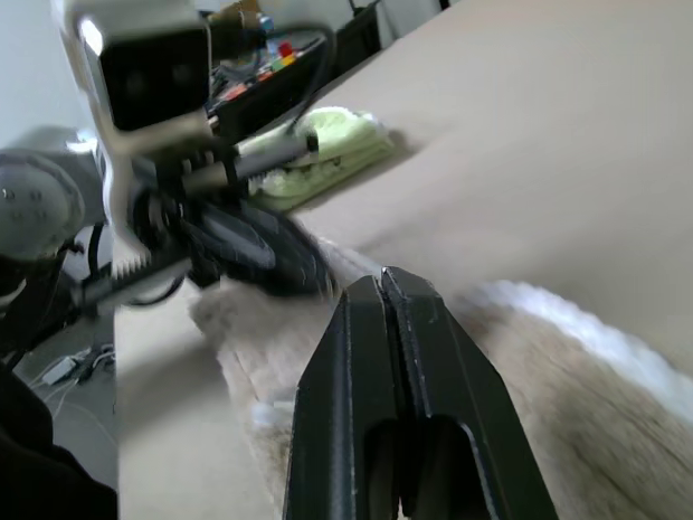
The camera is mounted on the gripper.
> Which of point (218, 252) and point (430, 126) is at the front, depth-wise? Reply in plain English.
The nearer to the camera, of point (218, 252) and point (430, 126), is point (218, 252).
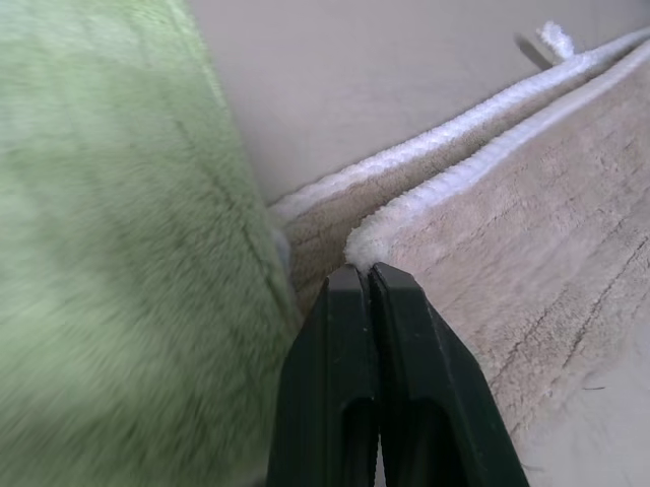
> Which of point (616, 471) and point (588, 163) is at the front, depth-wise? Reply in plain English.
The nearer to the camera, of point (616, 471) and point (588, 163), is point (616, 471).
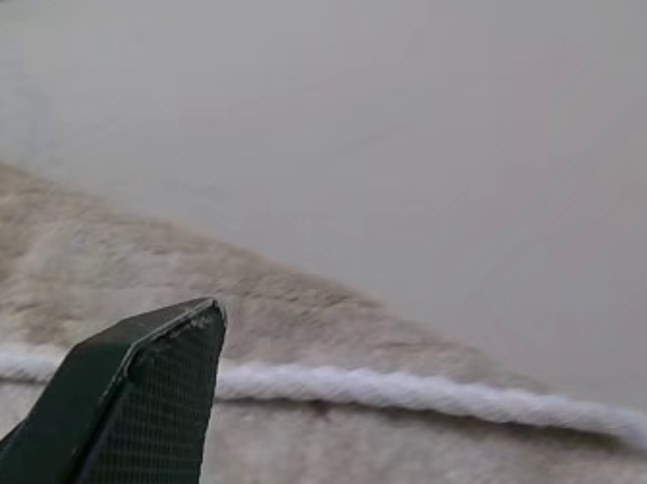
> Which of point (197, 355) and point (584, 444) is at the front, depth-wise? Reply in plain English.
The nearer to the camera, of point (197, 355) and point (584, 444), is point (197, 355).
